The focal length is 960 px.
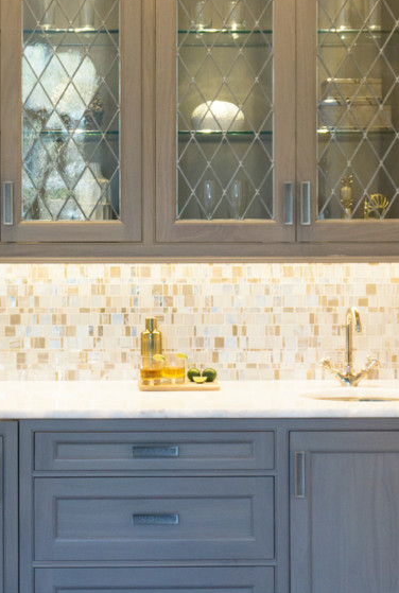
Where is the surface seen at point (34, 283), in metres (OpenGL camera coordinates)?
(-0.55, 0.04, -3.19)

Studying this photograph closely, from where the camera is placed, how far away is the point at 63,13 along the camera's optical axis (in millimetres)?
2813

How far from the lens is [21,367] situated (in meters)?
3.21

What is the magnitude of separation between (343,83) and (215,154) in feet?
1.46

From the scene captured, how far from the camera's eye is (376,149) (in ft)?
9.62

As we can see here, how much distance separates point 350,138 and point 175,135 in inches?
21.1

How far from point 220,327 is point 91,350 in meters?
0.44

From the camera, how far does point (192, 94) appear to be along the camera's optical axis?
287cm

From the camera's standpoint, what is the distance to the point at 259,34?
2.87m

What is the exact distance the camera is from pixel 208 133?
2.88m

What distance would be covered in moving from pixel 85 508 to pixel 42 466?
0.56 feet

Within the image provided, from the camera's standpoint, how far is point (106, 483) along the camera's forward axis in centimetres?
277

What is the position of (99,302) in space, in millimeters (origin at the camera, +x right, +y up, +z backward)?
(-337, -21, -3219)

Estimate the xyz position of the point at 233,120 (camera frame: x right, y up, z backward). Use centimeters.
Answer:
(11, 53, -289)

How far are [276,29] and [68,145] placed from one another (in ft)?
2.37

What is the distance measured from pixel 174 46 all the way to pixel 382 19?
0.64 m

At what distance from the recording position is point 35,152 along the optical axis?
9.33ft

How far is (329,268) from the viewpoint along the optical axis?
129 inches
